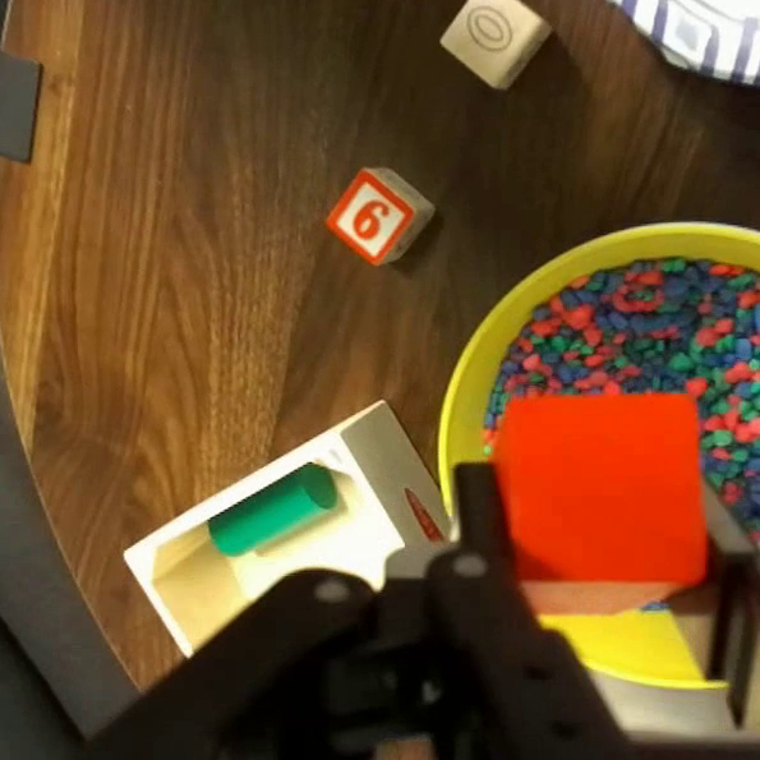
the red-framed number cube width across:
4 cm
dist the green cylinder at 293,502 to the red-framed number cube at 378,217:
14 cm
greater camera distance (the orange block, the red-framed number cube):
the red-framed number cube
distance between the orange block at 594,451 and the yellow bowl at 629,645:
25 cm
